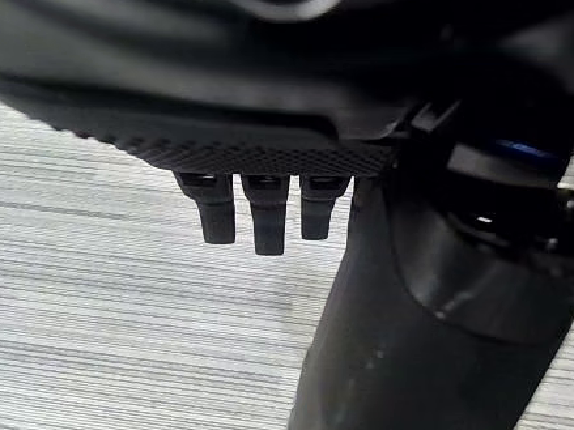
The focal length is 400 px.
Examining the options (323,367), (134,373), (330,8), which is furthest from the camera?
(134,373)

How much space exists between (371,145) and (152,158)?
0.041 metres

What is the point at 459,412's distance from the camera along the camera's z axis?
0.058 metres

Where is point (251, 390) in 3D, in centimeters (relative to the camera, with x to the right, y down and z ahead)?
(-4.7, 23.0, 50.7)

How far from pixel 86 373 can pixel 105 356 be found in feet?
0.096

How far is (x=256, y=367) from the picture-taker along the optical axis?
1.704ft

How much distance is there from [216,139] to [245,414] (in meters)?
0.503

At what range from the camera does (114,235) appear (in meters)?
0.626

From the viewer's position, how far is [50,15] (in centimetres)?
5.0

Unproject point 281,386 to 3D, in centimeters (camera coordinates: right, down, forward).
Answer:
(-0.8, 22.5, 50.7)

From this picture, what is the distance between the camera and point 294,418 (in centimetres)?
7.9

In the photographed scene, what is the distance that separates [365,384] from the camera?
62 mm

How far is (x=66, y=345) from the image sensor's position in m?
0.547

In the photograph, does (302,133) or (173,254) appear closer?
(302,133)

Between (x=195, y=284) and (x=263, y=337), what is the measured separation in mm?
128

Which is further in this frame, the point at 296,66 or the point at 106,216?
the point at 106,216

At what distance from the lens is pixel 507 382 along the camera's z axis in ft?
0.184

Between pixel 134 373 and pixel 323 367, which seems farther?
pixel 134 373

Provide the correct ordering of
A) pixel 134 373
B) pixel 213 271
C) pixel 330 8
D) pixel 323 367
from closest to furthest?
pixel 330 8 → pixel 323 367 → pixel 134 373 → pixel 213 271

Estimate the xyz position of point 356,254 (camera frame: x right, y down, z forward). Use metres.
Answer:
(0.012, 0.007, 0.067)

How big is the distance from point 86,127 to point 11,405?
1.981 feet

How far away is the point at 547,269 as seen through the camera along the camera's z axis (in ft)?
0.166

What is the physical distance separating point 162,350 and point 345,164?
0.532m
